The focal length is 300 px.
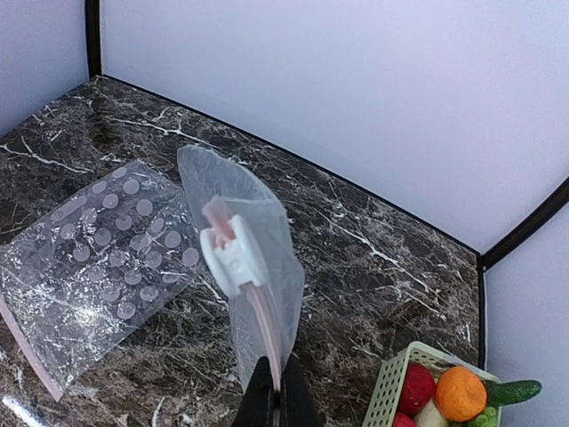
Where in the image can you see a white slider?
(229, 258)

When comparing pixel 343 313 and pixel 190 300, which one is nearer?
pixel 190 300

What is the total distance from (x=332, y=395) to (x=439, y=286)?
320 millimetres

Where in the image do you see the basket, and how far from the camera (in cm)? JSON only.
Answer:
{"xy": [391, 387], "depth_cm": 33.7}

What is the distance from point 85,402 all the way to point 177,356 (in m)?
0.140

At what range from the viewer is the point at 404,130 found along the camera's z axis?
1.805 ft

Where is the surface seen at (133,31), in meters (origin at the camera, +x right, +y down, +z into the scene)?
(-0.352, -0.450, 0.603)

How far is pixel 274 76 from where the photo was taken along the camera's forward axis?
57.8 cm

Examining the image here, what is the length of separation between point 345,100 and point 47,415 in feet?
2.313

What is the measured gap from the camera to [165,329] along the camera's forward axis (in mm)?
368

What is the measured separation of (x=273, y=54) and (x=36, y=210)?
52.6 centimetres

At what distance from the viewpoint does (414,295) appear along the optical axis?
509mm

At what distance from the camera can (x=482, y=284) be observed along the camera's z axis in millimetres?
598

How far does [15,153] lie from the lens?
460 mm

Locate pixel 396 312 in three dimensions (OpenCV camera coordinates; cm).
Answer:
(20.7, 16.9, 47.7)

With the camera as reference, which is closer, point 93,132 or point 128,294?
point 128,294

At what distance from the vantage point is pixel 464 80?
43.7 cm

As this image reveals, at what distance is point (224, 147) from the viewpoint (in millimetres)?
618

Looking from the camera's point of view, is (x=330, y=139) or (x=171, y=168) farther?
(x=330, y=139)
